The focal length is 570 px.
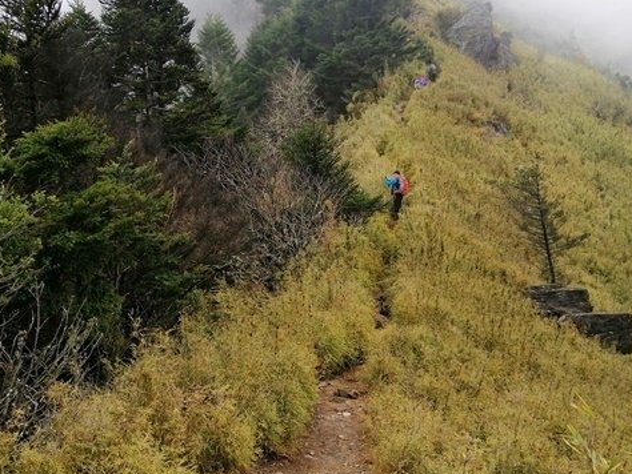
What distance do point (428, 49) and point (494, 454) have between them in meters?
30.4

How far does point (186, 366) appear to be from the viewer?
6.37 meters

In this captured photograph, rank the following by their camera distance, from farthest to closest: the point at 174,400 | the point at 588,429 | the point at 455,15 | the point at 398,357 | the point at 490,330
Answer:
the point at 455,15
the point at 490,330
the point at 398,357
the point at 174,400
the point at 588,429

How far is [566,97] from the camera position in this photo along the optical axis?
1474 inches

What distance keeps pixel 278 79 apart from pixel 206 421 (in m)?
24.5

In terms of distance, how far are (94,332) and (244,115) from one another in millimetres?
22201

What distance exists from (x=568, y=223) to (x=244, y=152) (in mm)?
12168

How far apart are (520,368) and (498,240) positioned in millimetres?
7232

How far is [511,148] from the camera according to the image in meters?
25.7

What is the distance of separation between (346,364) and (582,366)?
4798mm

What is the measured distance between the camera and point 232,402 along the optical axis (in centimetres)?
578

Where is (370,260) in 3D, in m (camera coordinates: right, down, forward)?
(1.23, 0.53, 13.01)

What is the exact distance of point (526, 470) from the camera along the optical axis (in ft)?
20.6

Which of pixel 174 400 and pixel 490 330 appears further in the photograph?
pixel 490 330

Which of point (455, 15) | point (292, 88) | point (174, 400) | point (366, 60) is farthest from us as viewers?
point (455, 15)

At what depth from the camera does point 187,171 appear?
14773mm

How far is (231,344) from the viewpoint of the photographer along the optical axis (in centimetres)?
735

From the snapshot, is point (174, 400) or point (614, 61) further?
point (614, 61)

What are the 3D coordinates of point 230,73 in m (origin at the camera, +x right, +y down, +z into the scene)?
(-5.85, -11.09, 38.90)

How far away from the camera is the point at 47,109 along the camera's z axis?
11434mm

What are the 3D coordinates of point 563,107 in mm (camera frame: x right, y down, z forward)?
(15113, -7939, 35225)

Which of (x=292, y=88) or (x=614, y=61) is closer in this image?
(x=292, y=88)

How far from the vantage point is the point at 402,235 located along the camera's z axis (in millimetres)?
14444
